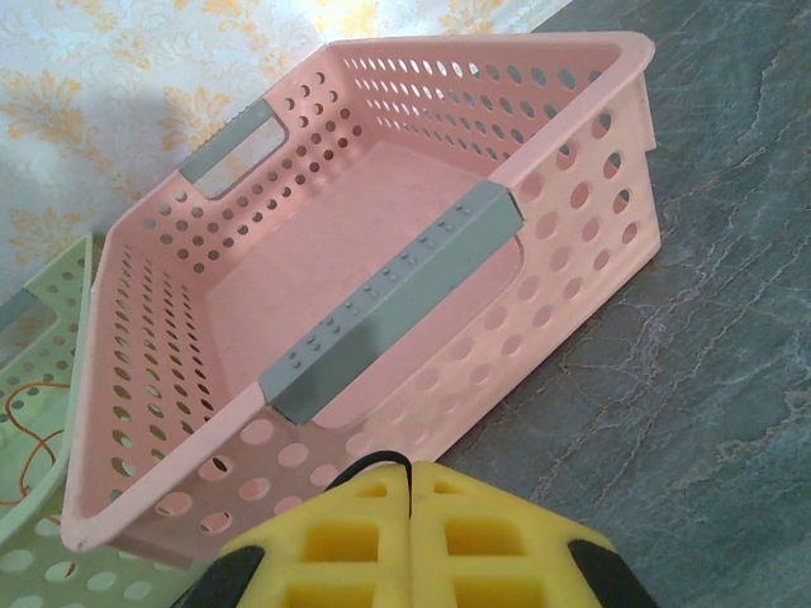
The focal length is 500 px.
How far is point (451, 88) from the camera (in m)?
0.248
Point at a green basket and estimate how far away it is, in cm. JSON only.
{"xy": [43, 575], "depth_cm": 16.1}
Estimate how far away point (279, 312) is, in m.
0.306
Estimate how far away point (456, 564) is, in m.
0.060
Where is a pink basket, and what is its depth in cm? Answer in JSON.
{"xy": [226, 297], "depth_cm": 35.6}
